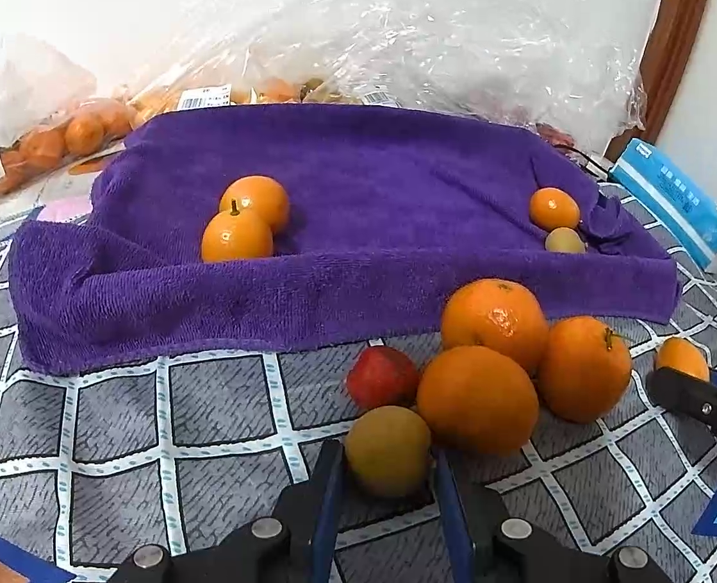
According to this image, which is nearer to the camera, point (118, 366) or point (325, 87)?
point (118, 366)

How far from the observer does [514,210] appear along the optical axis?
26.3 cm

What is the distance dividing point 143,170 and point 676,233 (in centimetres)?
44.9

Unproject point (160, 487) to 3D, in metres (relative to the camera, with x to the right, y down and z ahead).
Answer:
(-0.063, 0.058, 0.100)

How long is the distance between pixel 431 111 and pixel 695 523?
36.3 cm

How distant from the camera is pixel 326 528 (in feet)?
0.243

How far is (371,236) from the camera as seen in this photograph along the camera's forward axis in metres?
0.211

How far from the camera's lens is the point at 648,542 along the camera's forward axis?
0.317 feet

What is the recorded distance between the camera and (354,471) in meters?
0.106

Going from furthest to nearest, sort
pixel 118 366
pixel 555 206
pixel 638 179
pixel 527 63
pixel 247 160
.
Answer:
pixel 638 179, pixel 527 63, pixel 247 160, pixel 555 206, pixel 118 366

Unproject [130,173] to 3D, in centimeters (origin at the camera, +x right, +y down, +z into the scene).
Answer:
(-12.4, -6.9, 18.3)

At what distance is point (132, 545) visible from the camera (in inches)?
3.29

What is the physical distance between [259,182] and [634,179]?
1.254 feet

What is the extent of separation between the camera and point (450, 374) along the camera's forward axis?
4.49 inches

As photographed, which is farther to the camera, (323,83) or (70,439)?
(323,83)

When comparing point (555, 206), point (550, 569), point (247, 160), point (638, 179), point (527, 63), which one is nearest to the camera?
point (550, 569)

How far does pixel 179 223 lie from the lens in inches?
7.31

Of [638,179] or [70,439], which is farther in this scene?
[638,179]

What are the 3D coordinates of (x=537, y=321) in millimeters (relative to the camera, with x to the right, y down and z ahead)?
(67, 10, 137)

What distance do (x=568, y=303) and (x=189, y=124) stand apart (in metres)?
0.276

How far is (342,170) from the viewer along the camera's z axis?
0.882 ft

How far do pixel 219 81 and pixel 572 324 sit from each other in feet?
1.139

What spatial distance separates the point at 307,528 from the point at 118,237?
4.97 inches
